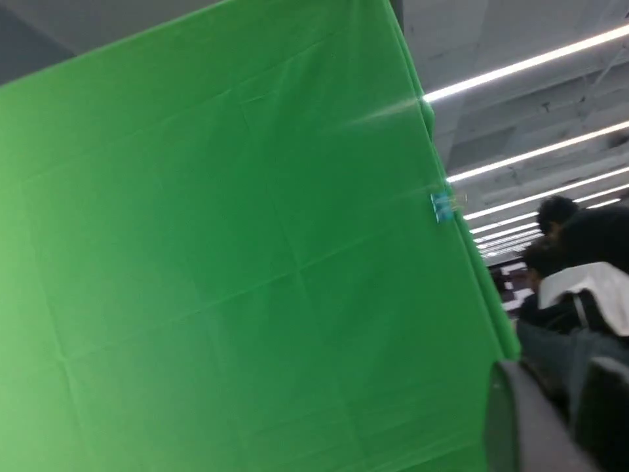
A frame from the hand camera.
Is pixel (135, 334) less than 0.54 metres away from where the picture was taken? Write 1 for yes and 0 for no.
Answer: 0
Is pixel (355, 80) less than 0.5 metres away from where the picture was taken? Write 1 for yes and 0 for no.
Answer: 0
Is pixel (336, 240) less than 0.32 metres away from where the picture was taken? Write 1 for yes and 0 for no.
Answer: 0
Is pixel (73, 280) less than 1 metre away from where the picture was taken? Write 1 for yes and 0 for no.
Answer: 1
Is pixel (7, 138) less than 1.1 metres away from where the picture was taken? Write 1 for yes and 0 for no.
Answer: 1
